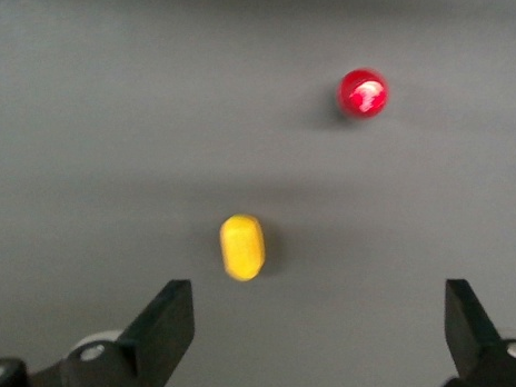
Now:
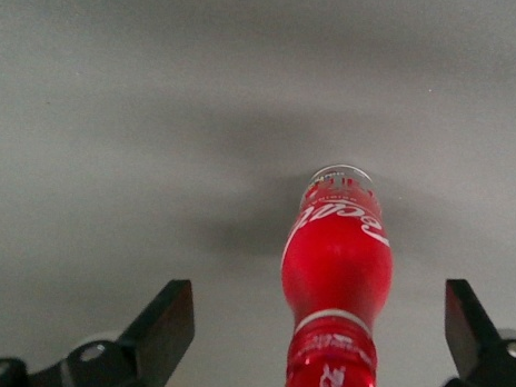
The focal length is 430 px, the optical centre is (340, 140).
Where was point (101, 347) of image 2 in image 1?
on the gripper
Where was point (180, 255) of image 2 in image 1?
[267, 131]
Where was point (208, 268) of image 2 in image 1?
[283, 137]
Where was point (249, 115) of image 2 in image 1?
[298, 48]
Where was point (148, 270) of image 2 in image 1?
[249, 143]
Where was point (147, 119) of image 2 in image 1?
[244, 56]
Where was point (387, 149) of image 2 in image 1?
[374, 59]
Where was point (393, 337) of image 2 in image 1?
[390, 167]
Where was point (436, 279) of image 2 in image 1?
[410, 130]
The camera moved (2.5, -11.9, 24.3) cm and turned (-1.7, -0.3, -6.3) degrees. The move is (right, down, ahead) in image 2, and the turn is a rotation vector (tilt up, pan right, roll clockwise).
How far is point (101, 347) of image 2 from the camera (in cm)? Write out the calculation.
Same point in image 1: it moves with the camera, so can't triangulate
Depth: about 9.8 cm
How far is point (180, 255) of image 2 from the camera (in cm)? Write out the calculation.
Same point in image 1: (267, 131)
Lens distortion: small
Without the rotation = (267, 131) rotated by (1.7, 0.3, 6.3) degrees = (271, 110)
Parallax in y = 110 - 255 = -145 px
Pixels from centre = 110 - 140 = -30 px
Depth = (focal length * move down - pixels from centre * move ahead) / parallax = (430 * (-11.9) - (-30) * 24.3) / (-145) = (-5117 - (-729)) / (-145) = -4388 / (-145) = 30.3 cm
